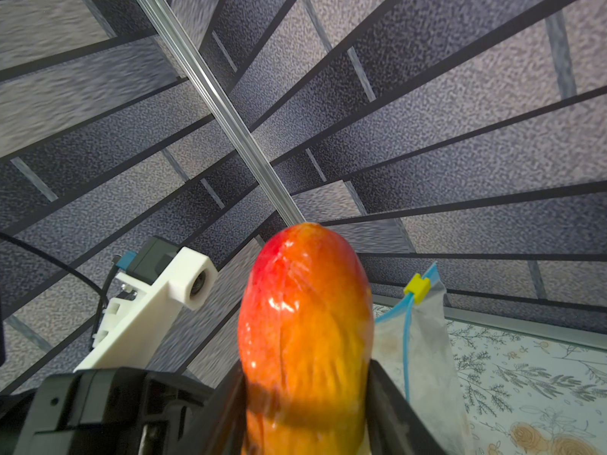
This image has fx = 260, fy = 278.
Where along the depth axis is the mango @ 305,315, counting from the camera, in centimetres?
7.5 centimetres
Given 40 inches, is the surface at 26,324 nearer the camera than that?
yes
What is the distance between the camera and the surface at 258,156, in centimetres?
60.4 centimetres
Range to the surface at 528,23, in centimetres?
24.2 centimetres
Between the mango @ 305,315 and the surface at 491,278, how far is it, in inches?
18.5 inches
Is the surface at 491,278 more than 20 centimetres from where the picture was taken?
yes
